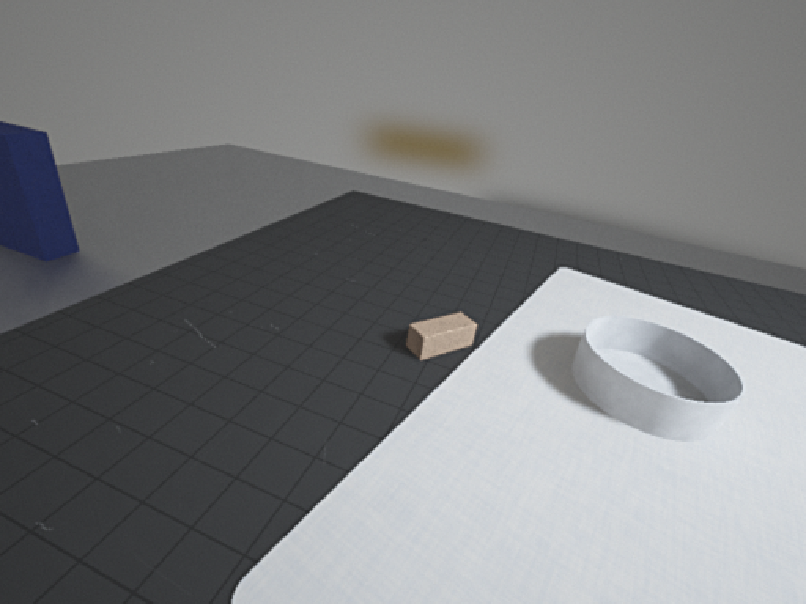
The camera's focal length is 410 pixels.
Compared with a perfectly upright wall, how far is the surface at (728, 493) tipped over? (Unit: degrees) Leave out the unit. 90
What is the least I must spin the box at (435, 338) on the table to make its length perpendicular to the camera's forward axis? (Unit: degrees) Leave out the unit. 33
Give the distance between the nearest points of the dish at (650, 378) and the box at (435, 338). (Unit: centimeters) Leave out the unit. 10.6
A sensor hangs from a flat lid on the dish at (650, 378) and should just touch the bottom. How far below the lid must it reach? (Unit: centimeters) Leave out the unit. 4.3
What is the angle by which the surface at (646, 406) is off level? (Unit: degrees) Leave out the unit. 88
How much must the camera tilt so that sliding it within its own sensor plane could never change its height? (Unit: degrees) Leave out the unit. 61
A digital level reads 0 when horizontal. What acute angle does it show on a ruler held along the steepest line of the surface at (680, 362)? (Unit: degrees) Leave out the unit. 87
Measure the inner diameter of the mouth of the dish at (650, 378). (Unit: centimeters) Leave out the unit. 13.5
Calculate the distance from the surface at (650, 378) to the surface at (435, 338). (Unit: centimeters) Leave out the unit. 23.5
